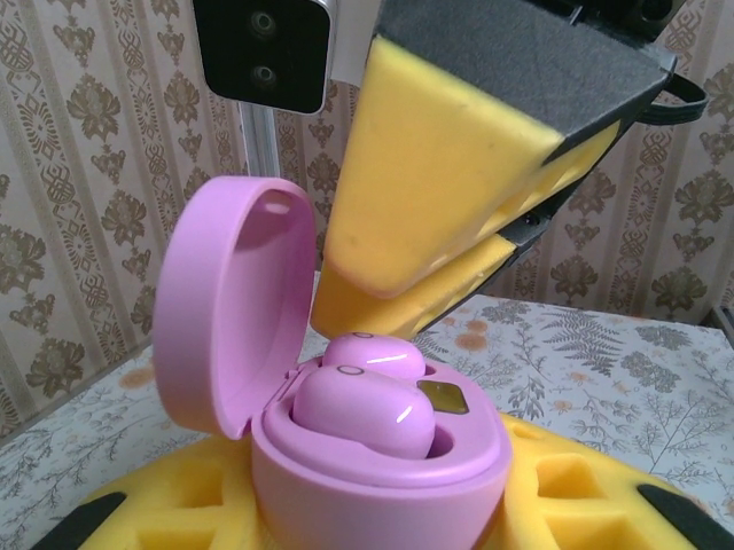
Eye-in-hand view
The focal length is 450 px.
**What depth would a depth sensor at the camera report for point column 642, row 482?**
I'd estimate 68 millimetres.

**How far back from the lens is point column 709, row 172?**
I'd estimate 567 millimetres.

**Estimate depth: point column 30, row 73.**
Its depth is about 453 millimetres.

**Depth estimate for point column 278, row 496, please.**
Around 62 millimetres.

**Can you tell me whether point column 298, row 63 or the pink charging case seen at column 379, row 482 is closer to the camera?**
The pink charging case seen at column 379, row 482 is the nearer one.

